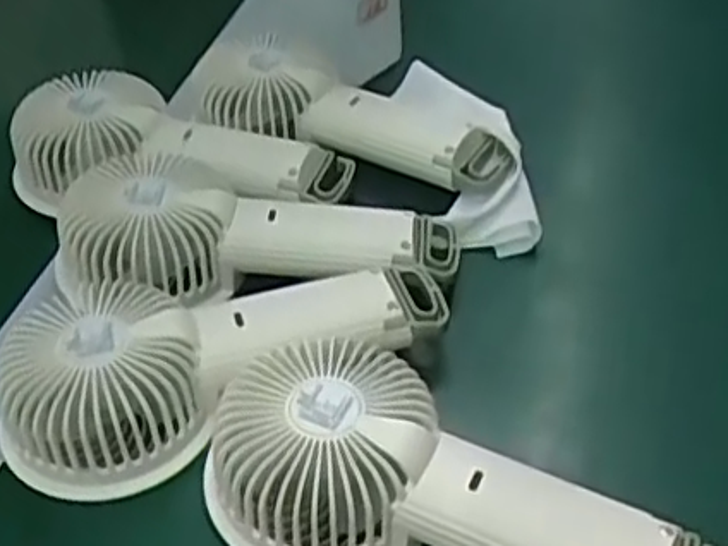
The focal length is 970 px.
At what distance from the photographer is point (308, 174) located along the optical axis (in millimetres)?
466

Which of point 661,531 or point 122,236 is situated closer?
point 661,531

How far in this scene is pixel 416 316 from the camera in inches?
15.71

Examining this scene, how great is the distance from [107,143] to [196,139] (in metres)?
0.04

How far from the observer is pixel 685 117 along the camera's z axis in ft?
2.28

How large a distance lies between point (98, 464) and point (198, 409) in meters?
0.04

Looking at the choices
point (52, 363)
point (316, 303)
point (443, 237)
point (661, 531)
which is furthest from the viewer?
point (443, 237)

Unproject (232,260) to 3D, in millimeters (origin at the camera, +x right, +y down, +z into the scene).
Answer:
(-59, -6, 434)

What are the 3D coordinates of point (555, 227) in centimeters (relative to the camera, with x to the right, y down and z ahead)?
(9.6, -2.3, 49.0)

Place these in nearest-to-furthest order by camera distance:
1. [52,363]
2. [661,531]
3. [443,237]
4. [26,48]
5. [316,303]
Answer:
[661,531] < [52,363] < [316,303] < [443,237] < [26,48]

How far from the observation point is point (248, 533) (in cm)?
34.2

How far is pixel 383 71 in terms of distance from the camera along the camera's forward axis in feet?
1.91

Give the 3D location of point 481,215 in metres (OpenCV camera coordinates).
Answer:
(0.055, -0.027, 0.459)

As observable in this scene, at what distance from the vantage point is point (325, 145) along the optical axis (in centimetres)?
49.8

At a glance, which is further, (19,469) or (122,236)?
(122,236)

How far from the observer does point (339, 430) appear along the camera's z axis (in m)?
0.34

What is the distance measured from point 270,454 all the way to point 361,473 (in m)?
0.03

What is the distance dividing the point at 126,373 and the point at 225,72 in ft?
0.69

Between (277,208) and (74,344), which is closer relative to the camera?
(74,344)

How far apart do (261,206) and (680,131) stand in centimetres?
40.3

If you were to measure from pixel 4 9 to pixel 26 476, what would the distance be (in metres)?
1.13

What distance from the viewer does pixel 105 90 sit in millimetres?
499

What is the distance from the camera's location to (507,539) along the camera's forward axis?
0.32 m
